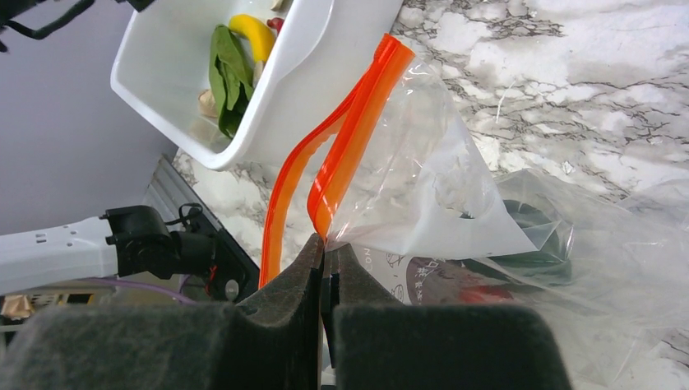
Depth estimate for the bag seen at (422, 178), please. 13.5cm
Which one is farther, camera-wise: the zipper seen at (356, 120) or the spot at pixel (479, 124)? the spot at pixel (479, 124)
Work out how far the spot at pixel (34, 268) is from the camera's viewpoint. 38.0cm
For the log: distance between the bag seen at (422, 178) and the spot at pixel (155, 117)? 40.3cm
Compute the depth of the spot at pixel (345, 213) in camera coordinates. 12.6cm
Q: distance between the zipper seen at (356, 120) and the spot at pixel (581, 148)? 23.7cm
